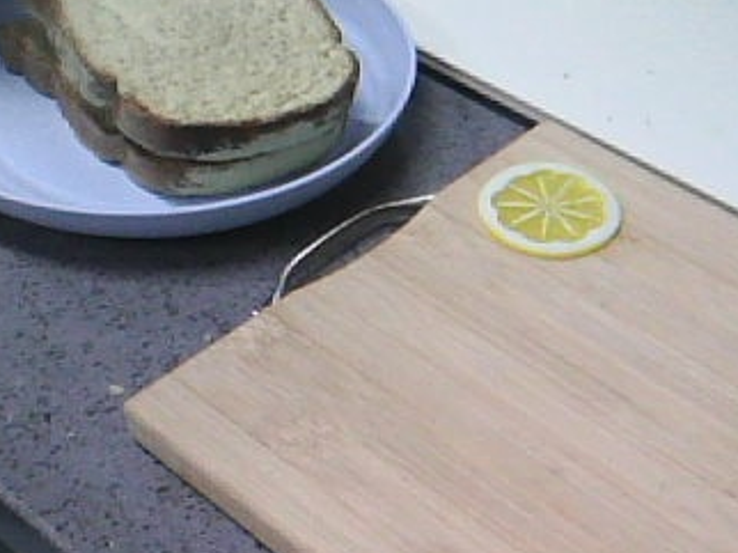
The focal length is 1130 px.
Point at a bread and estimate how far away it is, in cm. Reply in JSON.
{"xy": [182, 44], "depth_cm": 45.3}
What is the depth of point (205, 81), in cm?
44.3
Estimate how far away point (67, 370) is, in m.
0.408
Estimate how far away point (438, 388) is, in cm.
39.1
